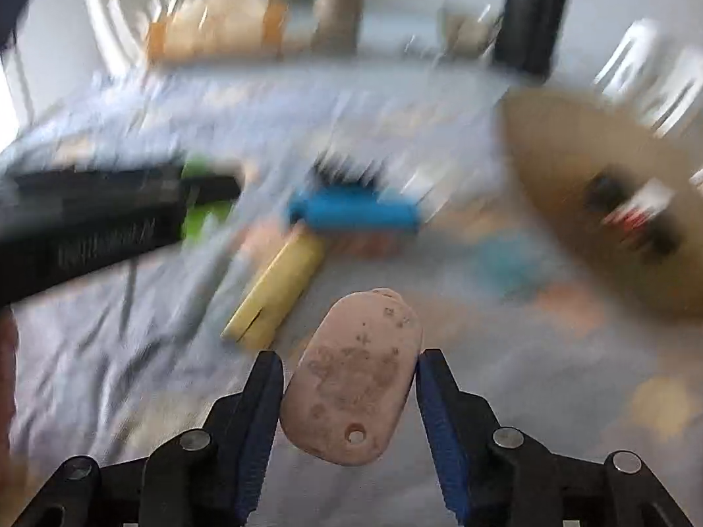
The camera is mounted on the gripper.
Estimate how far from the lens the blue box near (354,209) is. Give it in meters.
0.228m
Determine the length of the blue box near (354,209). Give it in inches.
3.0in
